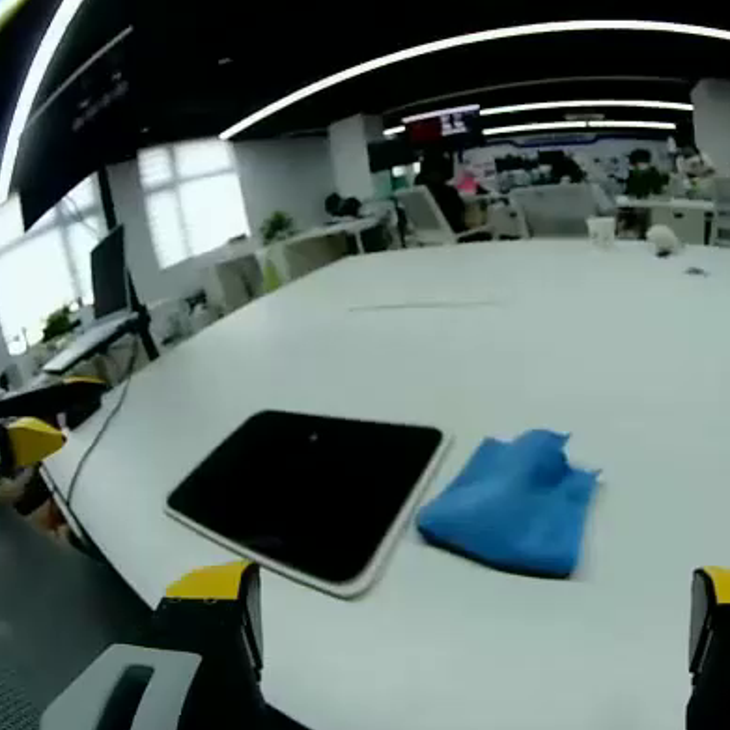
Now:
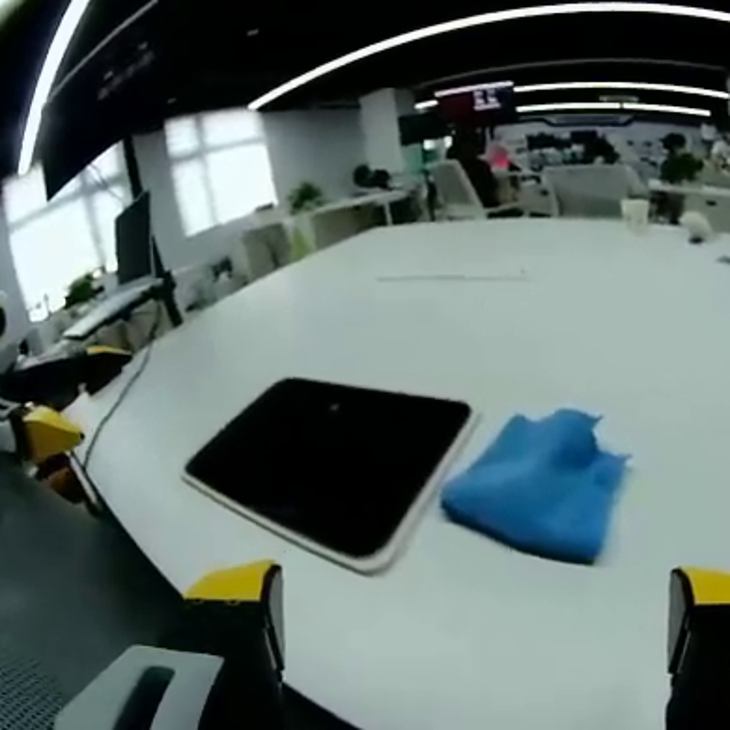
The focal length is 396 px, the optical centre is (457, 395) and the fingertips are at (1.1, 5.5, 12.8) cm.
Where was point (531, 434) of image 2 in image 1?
[502, 455]
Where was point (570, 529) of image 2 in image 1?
[544, 546]
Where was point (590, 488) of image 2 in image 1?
[563, 504]
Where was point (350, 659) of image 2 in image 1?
[333, 681]
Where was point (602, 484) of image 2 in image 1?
[574, 500]
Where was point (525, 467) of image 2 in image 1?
[497, 488]
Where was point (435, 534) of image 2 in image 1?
[413, 558]
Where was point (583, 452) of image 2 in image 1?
[554, 471]
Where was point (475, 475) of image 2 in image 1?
[448, 498]
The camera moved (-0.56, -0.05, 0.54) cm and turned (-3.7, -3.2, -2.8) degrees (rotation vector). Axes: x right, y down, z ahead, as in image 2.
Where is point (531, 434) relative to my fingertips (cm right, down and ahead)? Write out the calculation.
In image 1: (502, 455)
Lens distortion: small
With the camera's turn undone = (502, 455) rotated by (3.7, 3.2, 2.8) degrees = (522, 432)
Parallax in x = 522 - 531 = -9 px, too small to triangulate
Depth ~ 26.2 cm
Right of the camera = (x - centre x) * depth / focal length = (531 - 457) * 26.2 / 396 = 4.9 cm
Down from the camera = (y - centre y) * depth / focal length = (434 - 395) * 26.2 / 396 = 2.6 cm
Offset = (right, down, depth) - fingertips = (4.9, 2.6, 26.2) - (1.1, 5.5, 12.8) = (3.8, -2.9, 13.4) cm
Between the fingers? no
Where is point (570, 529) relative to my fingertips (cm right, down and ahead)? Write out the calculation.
In image 1: (544, 546)
Lens distortion: too large to triangulate
Depth ~ 19.5 cm
Right of the camera ~ 6.0 cm
Down from the camera ~ 7.1 cm
Offset = (right, down, depth) - fingertips = (6.0, 7.1, 19.5) - (1.1, 5.5, 12.8) = (4.9, 1.6, 6.7) cm
Between the fingers? no
